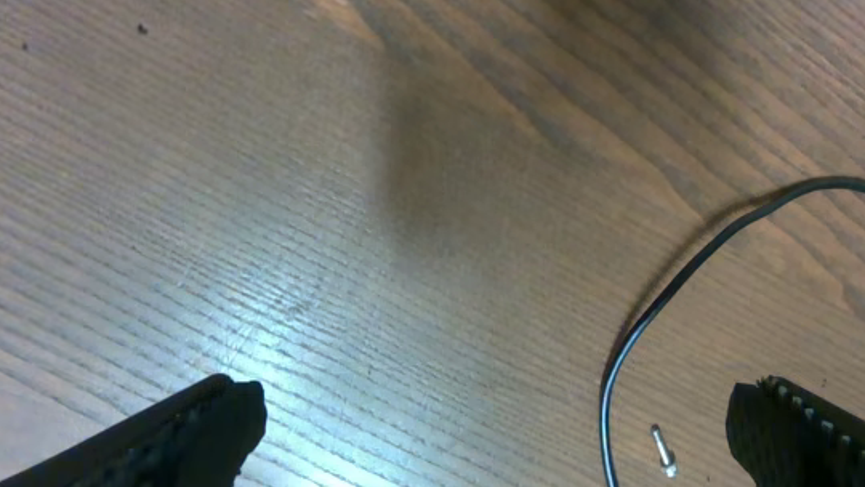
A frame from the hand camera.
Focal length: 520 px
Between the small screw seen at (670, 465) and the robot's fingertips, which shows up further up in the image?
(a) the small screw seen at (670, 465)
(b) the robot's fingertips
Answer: b
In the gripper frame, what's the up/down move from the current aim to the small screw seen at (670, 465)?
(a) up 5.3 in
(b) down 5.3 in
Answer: b
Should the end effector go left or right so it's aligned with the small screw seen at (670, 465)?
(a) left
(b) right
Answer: b
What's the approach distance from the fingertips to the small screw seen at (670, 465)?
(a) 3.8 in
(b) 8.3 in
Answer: a
